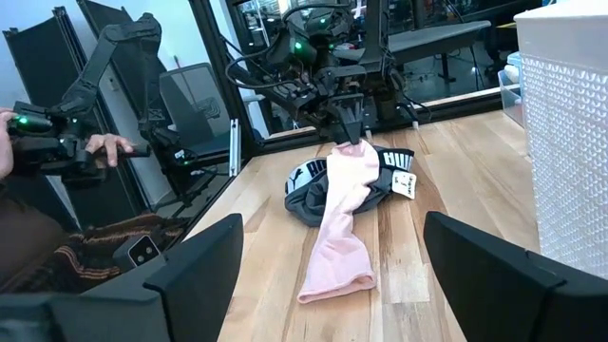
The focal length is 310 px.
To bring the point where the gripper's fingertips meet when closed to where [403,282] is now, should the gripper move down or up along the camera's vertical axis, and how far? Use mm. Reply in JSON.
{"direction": "down", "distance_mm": 91}

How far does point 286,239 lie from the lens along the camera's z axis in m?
0.431

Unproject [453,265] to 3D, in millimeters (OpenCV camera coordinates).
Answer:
(42, 27, 89)

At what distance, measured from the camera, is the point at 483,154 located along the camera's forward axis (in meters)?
0.500

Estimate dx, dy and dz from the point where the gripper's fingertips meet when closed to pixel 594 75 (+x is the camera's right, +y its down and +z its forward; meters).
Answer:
(0.146, -0.071, 0.058)

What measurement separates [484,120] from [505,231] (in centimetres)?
37.8

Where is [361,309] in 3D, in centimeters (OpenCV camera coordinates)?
(5.1, 12.9, 29.1)

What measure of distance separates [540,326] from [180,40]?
10.063ft

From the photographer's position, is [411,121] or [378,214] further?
[411,121]

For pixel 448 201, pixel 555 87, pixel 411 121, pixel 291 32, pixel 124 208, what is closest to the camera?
pixel 555 87

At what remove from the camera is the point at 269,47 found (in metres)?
0.522

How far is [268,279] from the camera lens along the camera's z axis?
0.365 meters

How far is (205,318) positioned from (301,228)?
1.235 feet

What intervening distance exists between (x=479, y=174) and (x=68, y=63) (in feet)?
6.099

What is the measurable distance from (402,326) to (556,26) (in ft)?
0.800

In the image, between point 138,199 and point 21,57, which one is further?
point 138,199

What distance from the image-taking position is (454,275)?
88 millimetres

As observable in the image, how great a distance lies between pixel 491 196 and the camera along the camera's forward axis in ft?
1.289

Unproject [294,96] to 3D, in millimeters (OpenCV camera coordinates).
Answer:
(-21, -126, 512)

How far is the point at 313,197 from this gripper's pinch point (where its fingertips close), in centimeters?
35.4

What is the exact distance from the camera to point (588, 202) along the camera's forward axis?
19.4 centimetres

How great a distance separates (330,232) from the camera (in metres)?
0.378

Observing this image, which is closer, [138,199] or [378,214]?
[378,214]

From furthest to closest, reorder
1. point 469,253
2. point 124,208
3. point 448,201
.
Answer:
point 124,208
point 448,201
point 469,253

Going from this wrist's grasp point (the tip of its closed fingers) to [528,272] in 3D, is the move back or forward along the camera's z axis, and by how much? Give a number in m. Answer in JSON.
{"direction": "back", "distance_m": 0.045}

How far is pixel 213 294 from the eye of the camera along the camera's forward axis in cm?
8.0

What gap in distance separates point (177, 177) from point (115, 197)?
1463mm
